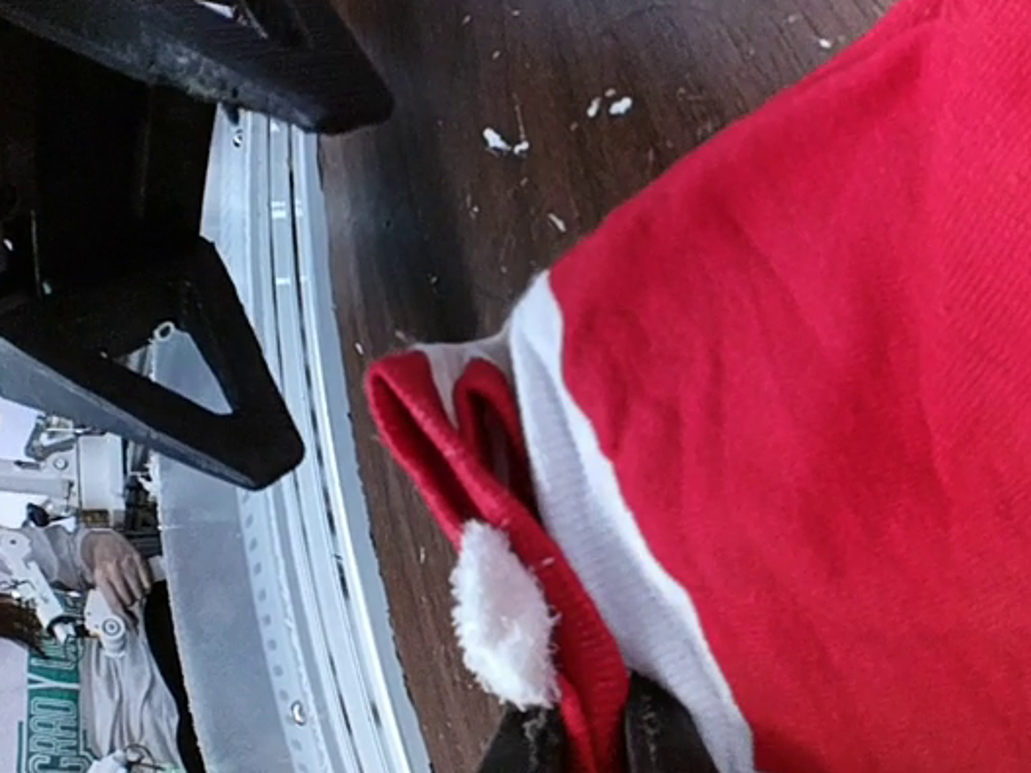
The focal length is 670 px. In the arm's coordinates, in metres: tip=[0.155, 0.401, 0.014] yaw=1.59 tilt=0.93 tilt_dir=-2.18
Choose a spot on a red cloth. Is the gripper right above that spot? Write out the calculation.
Red cloth: pixel (883, 363)
Going straight down, the gripper lands at: (598, 690)
Offset right in the picture ≈ 0.044 m
Offset up in the picture ≈ 0.048 m
Picture right, in the arm's axes = (cos(yaw), sin(yaw)) = (cos(1.59), sin(1.59)) = (-0.019, 1.000)
Picture up, in the arm's axes = (-sin(yaw), cos(yaw)) = (-1.000, -0.019)
Move = offset right × picture right + offset up × picture up = 0.044 × (-0.019, 1.000) + 0.048 × (-1.000, -0.019) = (-0.049, 0.043) m
New position = tip + move = (0.155, 0.401) + (-0.049, 0.043) = (0.106, 0.444) m
Distance to move = √((-0.049)² + 0.043²) = 0.065 m
Lined up (within 0.02 m)? 0.065 ≥ 0.02, so no
